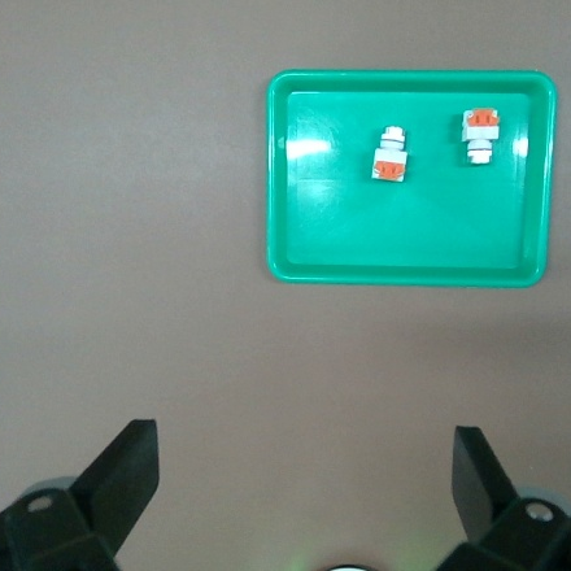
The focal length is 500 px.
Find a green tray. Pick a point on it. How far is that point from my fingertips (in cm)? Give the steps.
Where the fingertips would meet: pixel (306, 455), depth ≈ 16.4 cm
Green tray: pixel (458, 226), depth ≈ 62.6 cm
Forward = object depth - fingertip depth = 62.6 - 16.4 = 46.2 cm
Right of the fingertips ≈ 16.1 cm
Down from the fingertips ≈ -11.0 cm
Total distance = √(forward² + right² + down²) = √(46.2² + 16.1² + (-11.0)²) = 50.1 cm
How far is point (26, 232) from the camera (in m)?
0.652
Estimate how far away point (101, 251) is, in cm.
65.1
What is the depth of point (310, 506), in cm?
68.9
